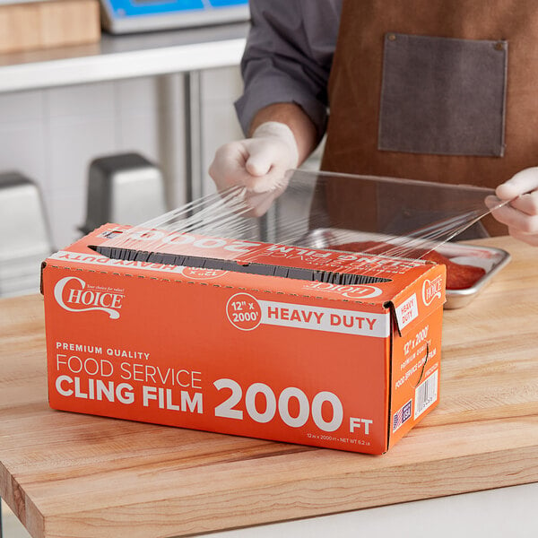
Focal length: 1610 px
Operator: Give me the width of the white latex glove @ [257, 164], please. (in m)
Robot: 0.11 metres.
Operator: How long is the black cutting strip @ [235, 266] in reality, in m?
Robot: 0.27 metres.
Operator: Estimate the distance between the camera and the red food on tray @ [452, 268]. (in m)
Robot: 1.78 metres.
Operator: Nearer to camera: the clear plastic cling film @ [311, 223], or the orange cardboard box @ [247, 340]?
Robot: The orange cardboard box.
